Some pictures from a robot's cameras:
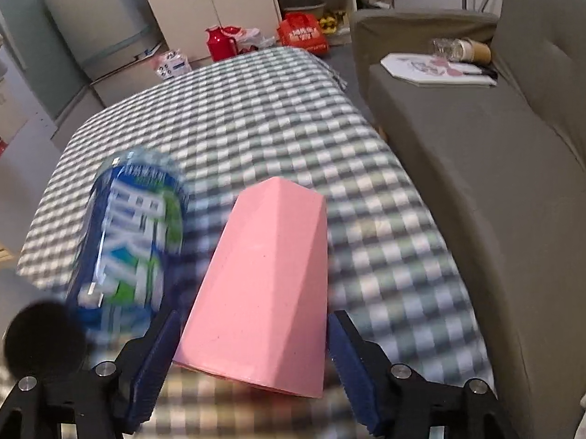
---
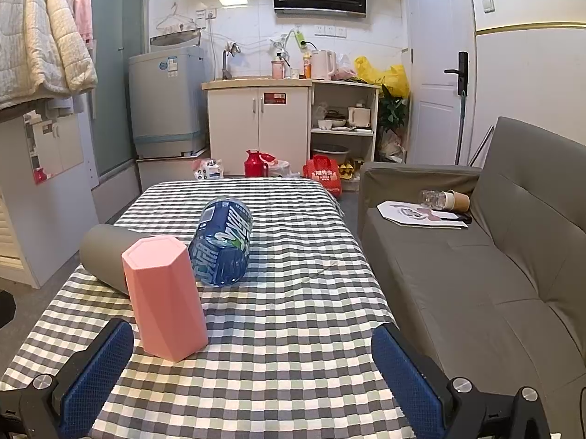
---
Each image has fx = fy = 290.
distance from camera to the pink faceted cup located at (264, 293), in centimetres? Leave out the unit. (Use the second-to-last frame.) 10.1
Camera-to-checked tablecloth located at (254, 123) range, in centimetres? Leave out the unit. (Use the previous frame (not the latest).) 25.8
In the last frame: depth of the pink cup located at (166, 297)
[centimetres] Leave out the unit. 20.4
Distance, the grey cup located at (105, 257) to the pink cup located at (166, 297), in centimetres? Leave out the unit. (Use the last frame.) 12.2
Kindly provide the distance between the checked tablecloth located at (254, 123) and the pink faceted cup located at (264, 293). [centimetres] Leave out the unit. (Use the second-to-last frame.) 20.4
